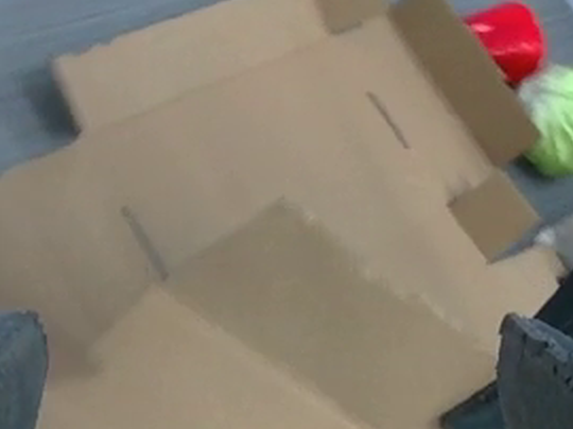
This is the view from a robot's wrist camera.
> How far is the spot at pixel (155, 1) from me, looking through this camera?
Depth: 68.5 cm.
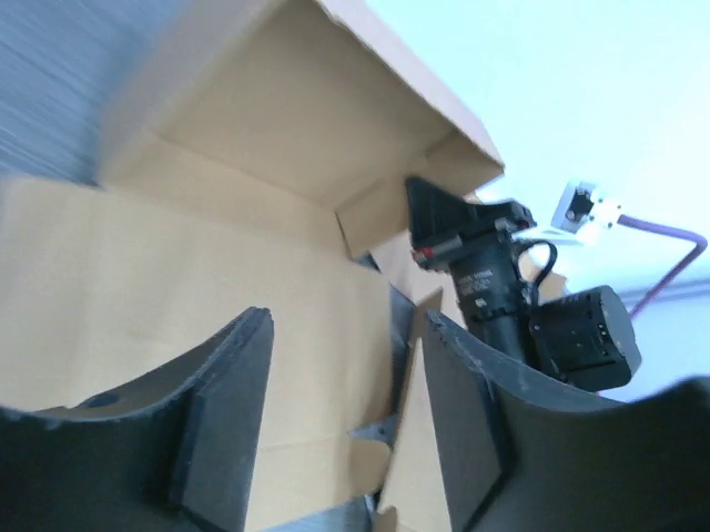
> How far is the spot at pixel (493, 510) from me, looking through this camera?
Depth: 7.9 cm.
